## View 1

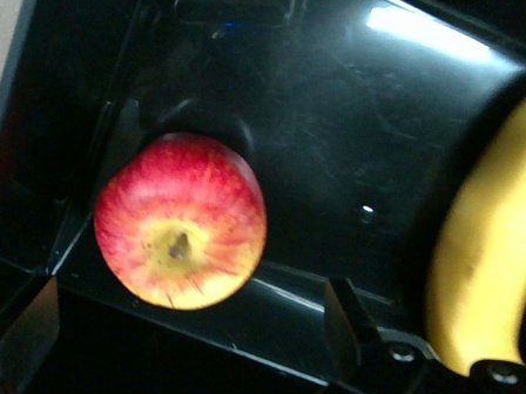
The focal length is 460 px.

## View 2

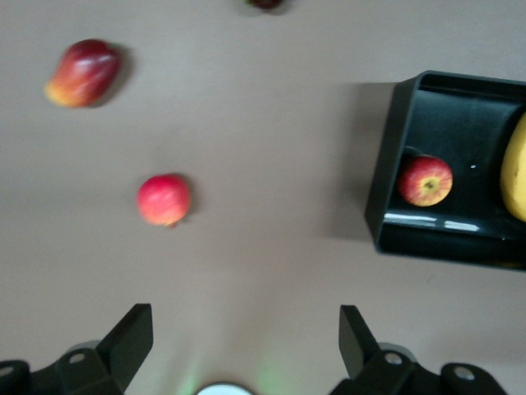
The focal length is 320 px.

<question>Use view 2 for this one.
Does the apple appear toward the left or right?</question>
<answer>right</answer>
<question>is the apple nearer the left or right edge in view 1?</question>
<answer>left</answer>
